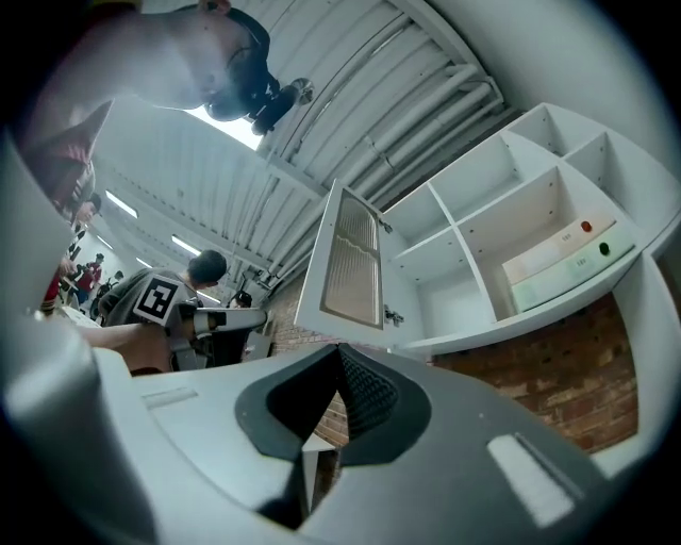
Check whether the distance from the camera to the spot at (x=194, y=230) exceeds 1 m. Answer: Yes.
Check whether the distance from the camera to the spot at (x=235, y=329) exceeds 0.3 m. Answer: No.
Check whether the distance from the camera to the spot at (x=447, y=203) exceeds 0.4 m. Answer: Yes.
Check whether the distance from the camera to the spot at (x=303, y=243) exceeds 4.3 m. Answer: No.
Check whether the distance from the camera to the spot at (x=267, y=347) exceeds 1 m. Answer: Yes.
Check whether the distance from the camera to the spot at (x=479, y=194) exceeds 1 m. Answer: No.
